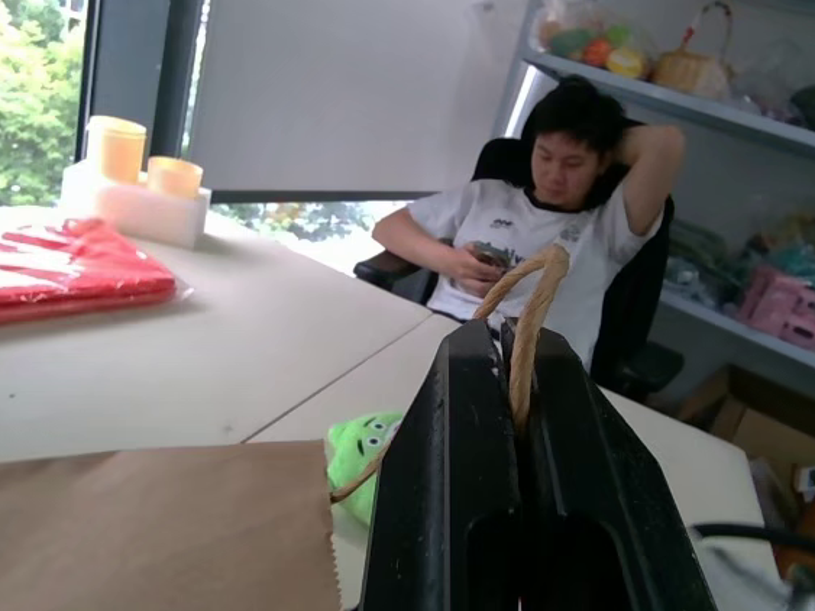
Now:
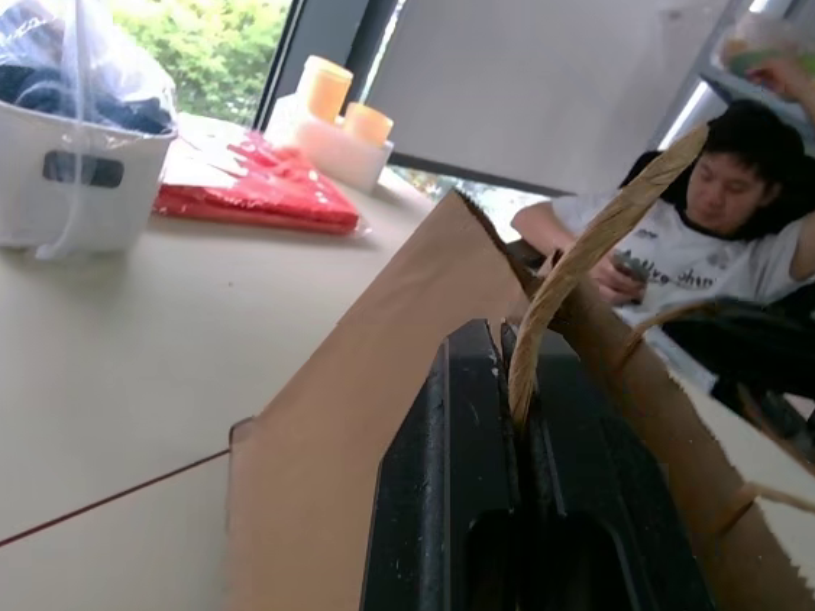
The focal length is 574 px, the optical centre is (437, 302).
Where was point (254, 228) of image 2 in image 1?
[46, 321]
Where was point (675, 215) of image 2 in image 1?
[524, 199]
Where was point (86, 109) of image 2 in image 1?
out of view
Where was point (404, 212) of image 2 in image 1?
[237, 260]
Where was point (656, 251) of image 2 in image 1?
[514, 237]
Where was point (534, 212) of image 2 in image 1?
[393, 221]
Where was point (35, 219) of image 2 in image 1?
out of view
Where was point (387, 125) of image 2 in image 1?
[196, 173]
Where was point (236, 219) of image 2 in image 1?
[21, 317]
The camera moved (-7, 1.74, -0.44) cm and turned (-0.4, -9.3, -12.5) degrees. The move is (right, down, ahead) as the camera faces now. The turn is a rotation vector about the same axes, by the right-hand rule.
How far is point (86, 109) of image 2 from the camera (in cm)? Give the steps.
Same point in image 1: out of view, so can't triangulate
Depth ≈ 32.2 cm
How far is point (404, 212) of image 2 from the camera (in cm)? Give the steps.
Same point in image 1: (237, 260)
Lens distortion: small
Corrected for the turn = (237, 260) rotated by (0.4, 9.3, 12.5) degrees = (349, 227)
Disparity in x = 349 - 404 = -55 px
Pixels from centre = 349 - 437 = -88 px
Depth = (focal length * move right - pixels from centre * move ahead) / disparity = (574 * (-7) - (-88) * (-0.44)) / (-55) = (-4018 - 38.72) / (-55) = -4056.72 / (-55) = 73.8 cm
